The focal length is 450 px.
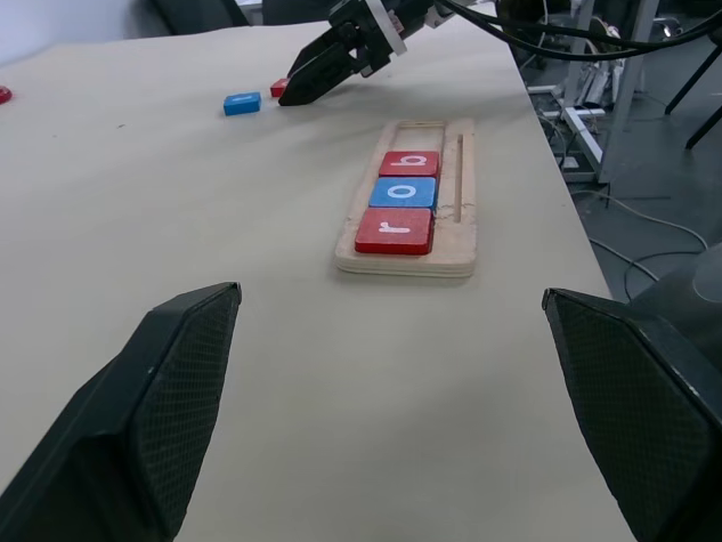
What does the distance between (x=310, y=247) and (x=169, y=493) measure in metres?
0.154

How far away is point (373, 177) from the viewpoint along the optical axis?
248 mm

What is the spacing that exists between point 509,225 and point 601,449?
0.144m

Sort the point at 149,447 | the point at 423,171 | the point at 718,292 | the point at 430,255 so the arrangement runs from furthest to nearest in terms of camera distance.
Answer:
the point at 718,292, the point at 423,171, the point at 430,255, the point at 149,447

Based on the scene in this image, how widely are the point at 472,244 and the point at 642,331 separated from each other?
0.121m

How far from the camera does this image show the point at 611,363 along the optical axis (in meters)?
0.075

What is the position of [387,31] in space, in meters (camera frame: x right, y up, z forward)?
(0.020, 0.181, 0.336)

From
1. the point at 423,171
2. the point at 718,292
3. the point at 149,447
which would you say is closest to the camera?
the point at 149,447

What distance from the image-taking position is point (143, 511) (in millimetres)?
61

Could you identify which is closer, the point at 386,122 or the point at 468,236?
the point at 468,236

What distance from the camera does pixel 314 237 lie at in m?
0.219

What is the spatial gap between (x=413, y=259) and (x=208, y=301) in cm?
11.5

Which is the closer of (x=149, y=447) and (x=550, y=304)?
(x=149, y=447)

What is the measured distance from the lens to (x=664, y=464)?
0.063m

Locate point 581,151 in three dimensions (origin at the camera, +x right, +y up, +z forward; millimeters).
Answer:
(797, 434, 1611)

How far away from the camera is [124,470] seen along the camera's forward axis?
0.057 m

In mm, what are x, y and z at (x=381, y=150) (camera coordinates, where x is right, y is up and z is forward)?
(13, 75, 278)

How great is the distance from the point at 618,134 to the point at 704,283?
49.89 inches

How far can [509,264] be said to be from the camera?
0.187 meters

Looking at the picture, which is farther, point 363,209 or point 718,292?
point 718,292

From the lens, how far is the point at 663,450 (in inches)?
2.49

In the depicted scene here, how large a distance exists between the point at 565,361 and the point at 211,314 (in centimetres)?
7.2

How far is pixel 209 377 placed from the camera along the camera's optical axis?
81 millimetres
